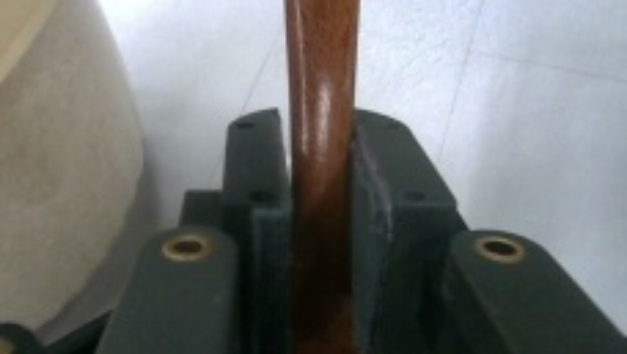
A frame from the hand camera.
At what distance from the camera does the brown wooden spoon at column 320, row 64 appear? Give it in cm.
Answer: 10.4
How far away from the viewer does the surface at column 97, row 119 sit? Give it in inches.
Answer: 7.5
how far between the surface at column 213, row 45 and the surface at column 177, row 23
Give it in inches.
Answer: 1.1
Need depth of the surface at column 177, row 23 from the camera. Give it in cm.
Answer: 31.5
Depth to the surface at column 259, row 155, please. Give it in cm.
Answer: 10.4
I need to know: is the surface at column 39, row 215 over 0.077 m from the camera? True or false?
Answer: True.
